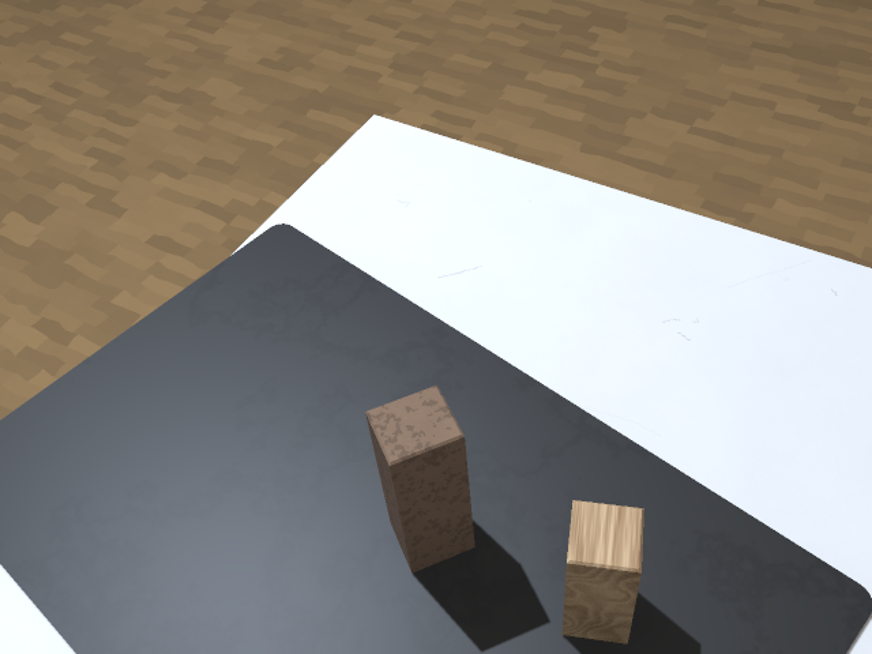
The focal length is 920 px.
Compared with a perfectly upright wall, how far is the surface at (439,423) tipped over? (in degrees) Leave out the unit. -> 90
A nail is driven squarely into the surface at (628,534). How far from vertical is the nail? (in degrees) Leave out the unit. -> 0
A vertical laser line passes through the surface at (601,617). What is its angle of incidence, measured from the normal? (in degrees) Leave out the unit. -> 90
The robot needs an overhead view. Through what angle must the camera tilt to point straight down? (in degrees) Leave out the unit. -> 42
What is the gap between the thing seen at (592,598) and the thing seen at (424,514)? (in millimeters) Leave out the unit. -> 36
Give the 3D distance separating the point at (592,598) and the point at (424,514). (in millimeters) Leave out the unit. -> 63
